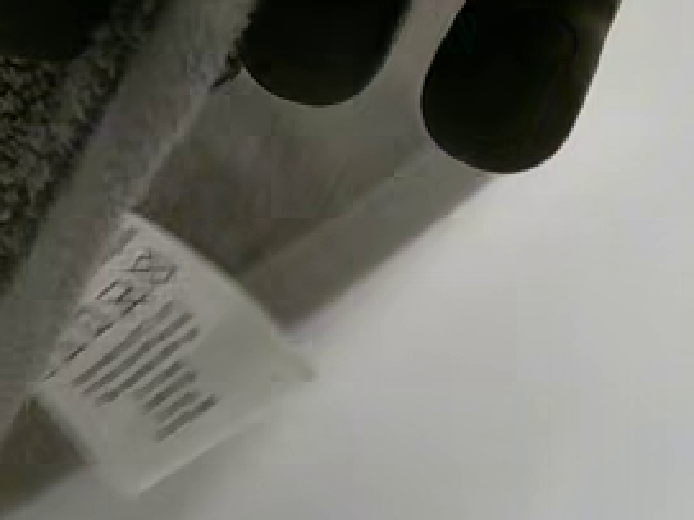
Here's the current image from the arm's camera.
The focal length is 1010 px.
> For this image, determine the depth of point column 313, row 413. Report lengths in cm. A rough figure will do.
26 centimetres, roughly.
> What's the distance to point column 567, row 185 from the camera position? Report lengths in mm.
Estimated at 347 millimetres.
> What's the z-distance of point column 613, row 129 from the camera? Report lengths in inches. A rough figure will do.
Point column 613, row 129 sits about 15 inches away.
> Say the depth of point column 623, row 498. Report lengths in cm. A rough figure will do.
I'd say 31 centimetres.
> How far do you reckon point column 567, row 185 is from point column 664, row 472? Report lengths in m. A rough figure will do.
Best guess: 0.09 metres.
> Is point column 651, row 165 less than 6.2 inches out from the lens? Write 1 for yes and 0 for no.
0
